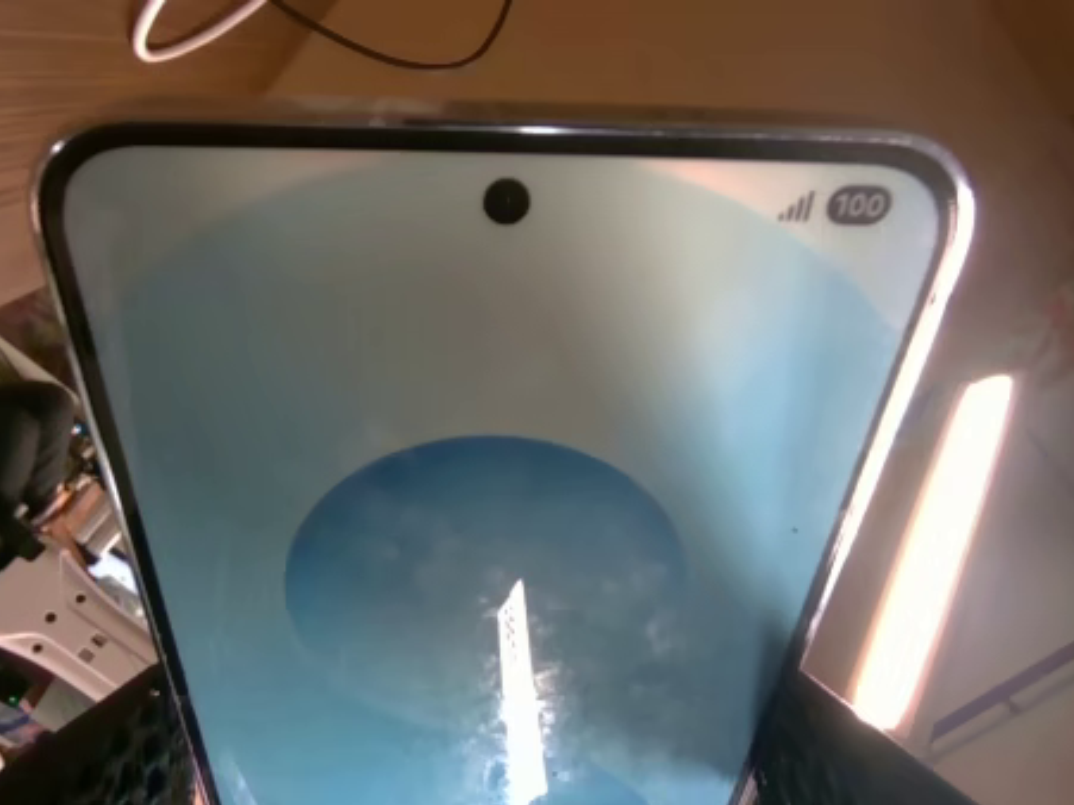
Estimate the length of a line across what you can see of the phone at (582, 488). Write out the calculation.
Real span ≈ 7.5 cm
Endpoints: (115, 488), (870, 488)
Apparent span = 870 − 115 = 755 px
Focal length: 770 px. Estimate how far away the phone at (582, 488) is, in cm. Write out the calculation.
Distance from the camera = focal length × real span ÷ apparent span = 770 × 7.5 ÷ 755 = 7.6 cm
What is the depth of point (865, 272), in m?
0.067
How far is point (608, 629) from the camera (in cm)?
8.6
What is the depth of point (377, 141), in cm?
6.2
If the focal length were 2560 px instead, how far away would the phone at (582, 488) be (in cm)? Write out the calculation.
Distance from the camera = focal length × real span ÷ apparent span = 2560 × 7.5 ÷ 755 = 25.4 cm
